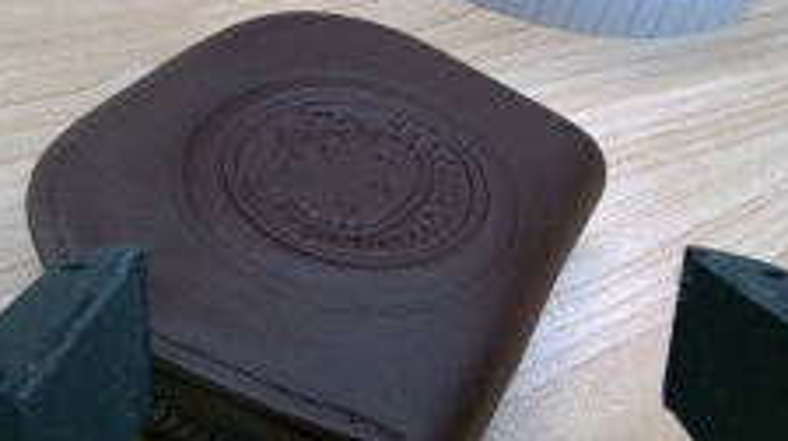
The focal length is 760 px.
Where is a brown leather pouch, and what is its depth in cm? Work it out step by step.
Location: (355, 194)
Opposite edges: (70, 129), (520, 349)
Apparent size = √((520 − 70)² + (349 − 129)²) = 501 px
Physical size ≈ 8.6 cm
Distance from the camera = focal length × physical size / apparent size = 760 × 8.6 / 501 = 13.0 cm
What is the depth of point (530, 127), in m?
0.161
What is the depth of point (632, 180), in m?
0.199
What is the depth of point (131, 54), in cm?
19.9
